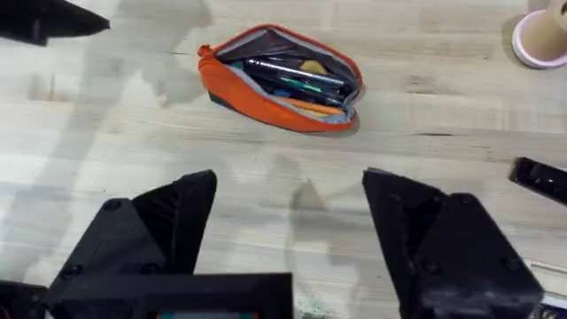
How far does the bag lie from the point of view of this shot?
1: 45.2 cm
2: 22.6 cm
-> 1: 45.2 cm
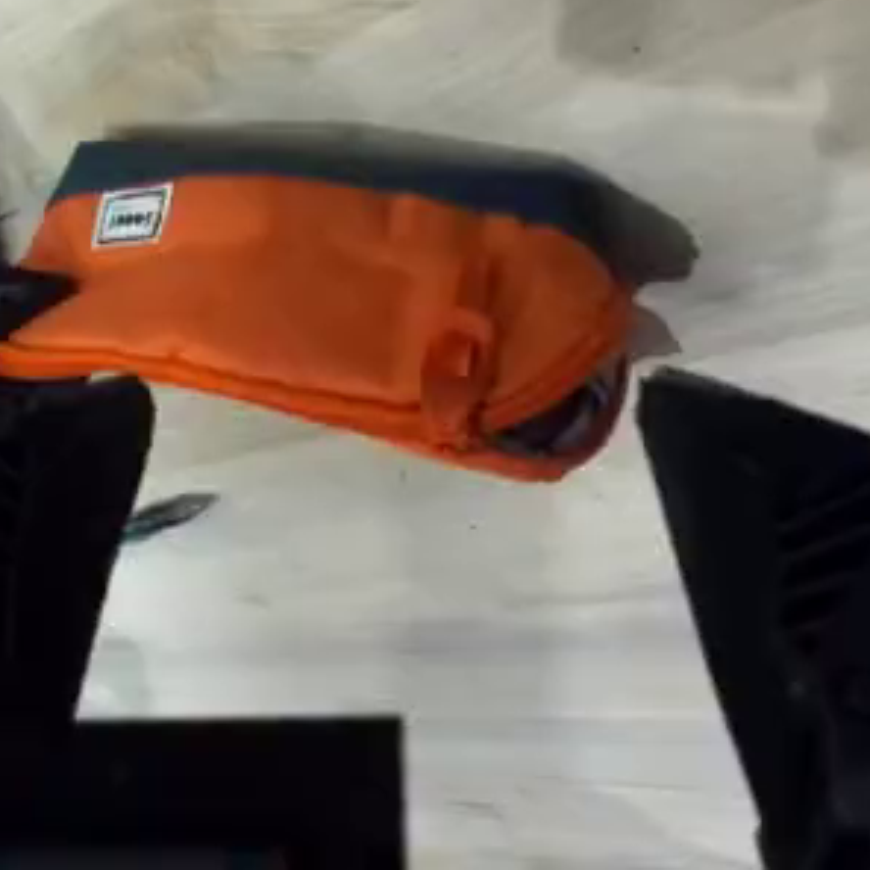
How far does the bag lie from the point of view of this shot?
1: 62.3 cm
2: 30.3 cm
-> 2: 30.3 cm
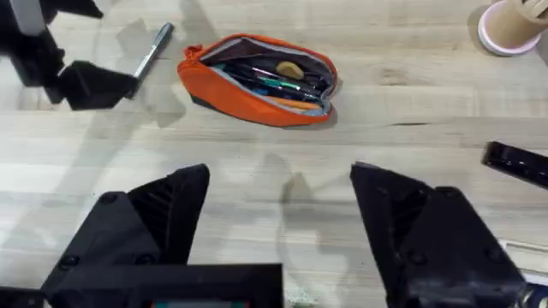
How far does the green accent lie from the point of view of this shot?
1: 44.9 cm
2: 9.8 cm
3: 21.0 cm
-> 1: 44.9 cm
